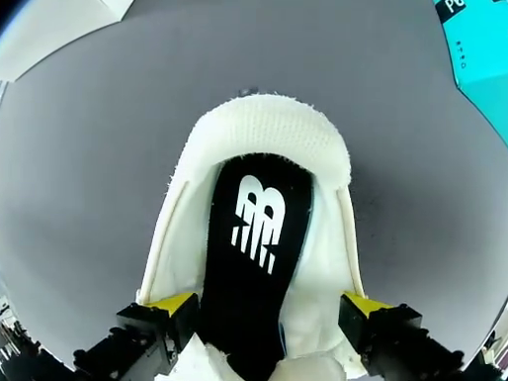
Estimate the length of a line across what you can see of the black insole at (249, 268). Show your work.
Physical span ≈ 5.6 cm
Edge pixels: (206, 260), (292, 276)
Span in pixels = √((292 - 206)² + (276 - 260)²) = 87 px
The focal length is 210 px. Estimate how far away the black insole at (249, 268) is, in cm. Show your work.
Distance from the camera = focal length × physical span / span in pixels = 210 × 5.6 / 87 = 13.5 cm
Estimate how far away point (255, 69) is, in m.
0.135
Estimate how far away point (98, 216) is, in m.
0.154
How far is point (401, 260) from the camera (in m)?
0.185
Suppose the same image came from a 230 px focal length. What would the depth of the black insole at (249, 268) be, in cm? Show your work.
Distance from the camera = focal length × physical span / span in pixels = 230 × 5.6 / 87 = 14.8 cm
